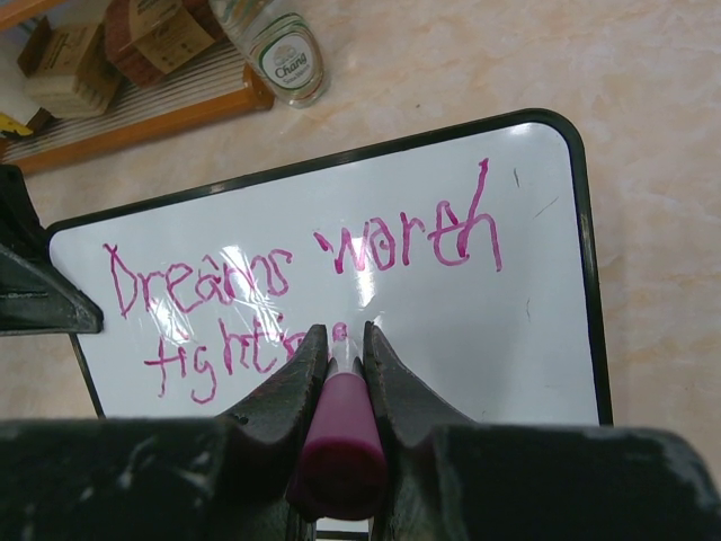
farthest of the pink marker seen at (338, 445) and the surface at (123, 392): surface at (123, 392)
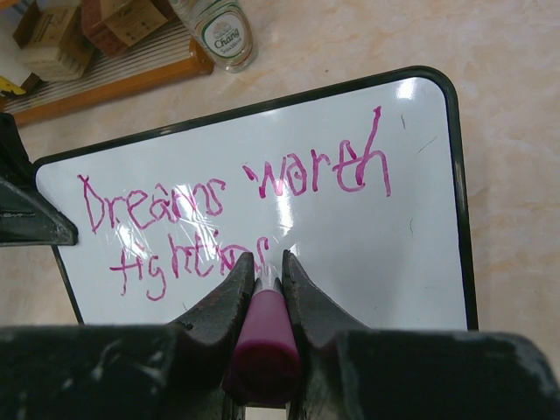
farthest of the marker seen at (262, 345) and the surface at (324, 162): surface at (324, 162)
